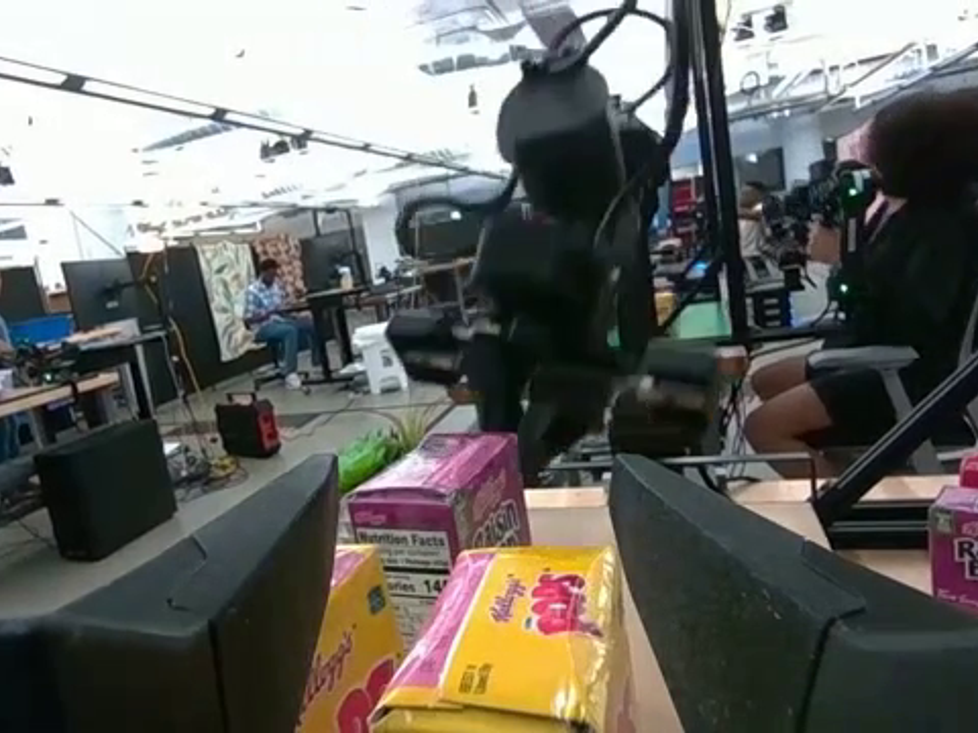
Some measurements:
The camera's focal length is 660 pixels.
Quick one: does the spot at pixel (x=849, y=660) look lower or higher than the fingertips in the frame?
In the frame, the spot at pixel (x=849, y=660) appears lower than the fingertips.
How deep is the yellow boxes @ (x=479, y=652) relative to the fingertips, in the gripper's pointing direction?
Roughly 0.008 m ahead of the tips.
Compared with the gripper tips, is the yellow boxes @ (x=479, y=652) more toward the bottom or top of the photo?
The yellow boxes @ (x=479, y=652) is closer to the bottom edge than the gripper tips.
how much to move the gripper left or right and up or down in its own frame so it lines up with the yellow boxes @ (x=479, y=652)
It's 0.001 m to the right and 0.042 m down in the gripper's frame.
